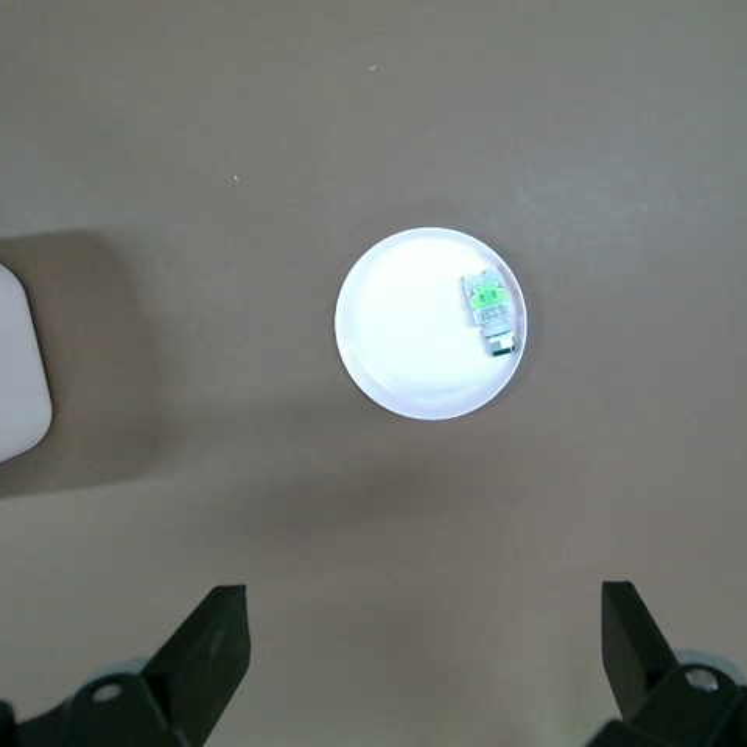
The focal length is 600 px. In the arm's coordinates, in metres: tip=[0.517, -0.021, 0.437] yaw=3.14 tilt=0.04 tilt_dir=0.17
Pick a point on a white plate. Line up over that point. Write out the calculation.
White plate: pixel (410, 341)
Where the gripper would land: (465, 381)
Gap right in the picture ≈ -0.054 m
Gap up in the picture ≈ 0.041 m
Picture right, in the arm's axes = (cos(yaw), sin(yaw)) = (cos(3.14), sin(3.14)) = (-1.000, 0.002)
Picture up, in the arm's axes = (-sin(yaw), cos(yaw)) = (-0.002, -1.000)
Move = gap right × picture right + gap up × picture up = -0.054 × (-1.000, 0.002) + 0.041 × (-0.002, -1.000) = (0.054, -0.041) m
Goal = tip + move = (0.517, -0.021) + (0.054, -0.041) = (0.571, -0.062) m
Distance to move = √(0.054² + (-0.041)²) = 0.068 m
Lined up before moving (within 0.02 m)? 0.068 ≥ 0.02, so no
